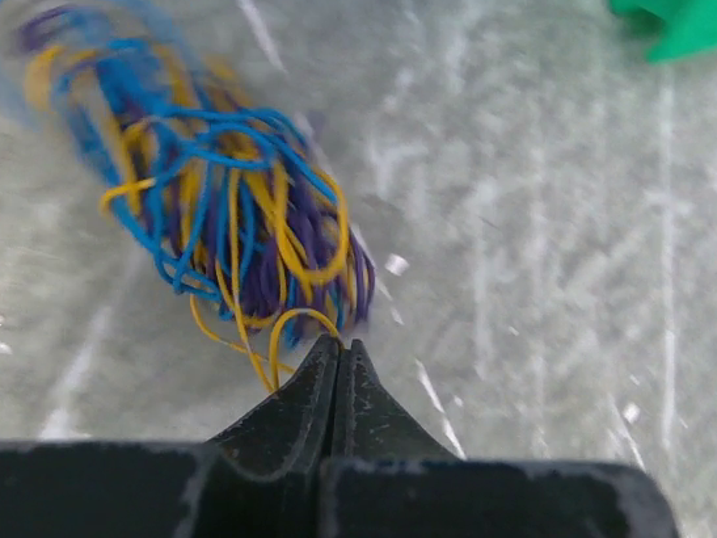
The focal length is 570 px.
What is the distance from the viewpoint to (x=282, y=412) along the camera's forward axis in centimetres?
9.2

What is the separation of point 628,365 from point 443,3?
0.17 m

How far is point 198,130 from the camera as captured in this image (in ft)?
0.54

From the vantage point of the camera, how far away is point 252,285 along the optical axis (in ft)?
0.57

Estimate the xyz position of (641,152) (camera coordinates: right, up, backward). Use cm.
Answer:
(12.5, 5.1, -24.7)

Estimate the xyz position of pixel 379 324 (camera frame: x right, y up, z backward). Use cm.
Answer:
(0.8, -2.0, -20.5)

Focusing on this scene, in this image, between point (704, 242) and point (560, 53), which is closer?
point (560, 53)

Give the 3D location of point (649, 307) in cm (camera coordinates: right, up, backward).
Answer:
(13.4, -1.8, -25.7)

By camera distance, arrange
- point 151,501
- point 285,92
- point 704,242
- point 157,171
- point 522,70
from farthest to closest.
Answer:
point 704,242
point 522,70
point 285,92
point 157,171
point 151,501

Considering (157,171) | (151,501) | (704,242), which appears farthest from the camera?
(704,242)

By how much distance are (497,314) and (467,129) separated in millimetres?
73

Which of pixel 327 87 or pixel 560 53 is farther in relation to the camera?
pixel 560 53

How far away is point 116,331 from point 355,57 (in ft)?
0.39

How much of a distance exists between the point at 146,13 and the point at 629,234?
8.20 inches

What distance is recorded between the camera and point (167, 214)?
16.2 centimetres

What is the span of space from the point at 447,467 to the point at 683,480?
30.5 cm

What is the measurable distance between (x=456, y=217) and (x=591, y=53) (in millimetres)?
93

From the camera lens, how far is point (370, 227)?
200 mm

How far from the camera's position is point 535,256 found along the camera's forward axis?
0.23 metres

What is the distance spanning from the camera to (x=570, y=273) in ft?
0.78

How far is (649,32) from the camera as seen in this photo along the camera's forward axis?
0.24 meters

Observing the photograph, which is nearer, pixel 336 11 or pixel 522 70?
pixel 336 11

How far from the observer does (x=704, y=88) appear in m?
0.26
